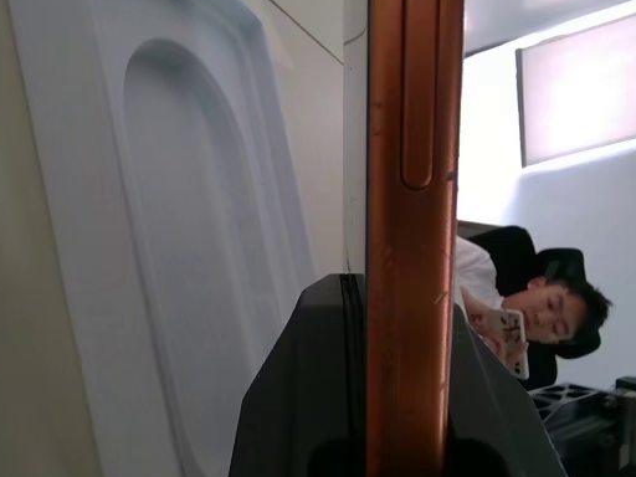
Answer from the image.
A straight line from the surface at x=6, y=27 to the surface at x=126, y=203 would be 1.9 inches long.
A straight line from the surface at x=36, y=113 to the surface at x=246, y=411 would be 3.6 inches long.
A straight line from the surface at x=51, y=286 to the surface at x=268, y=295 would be 4.3 inches long.
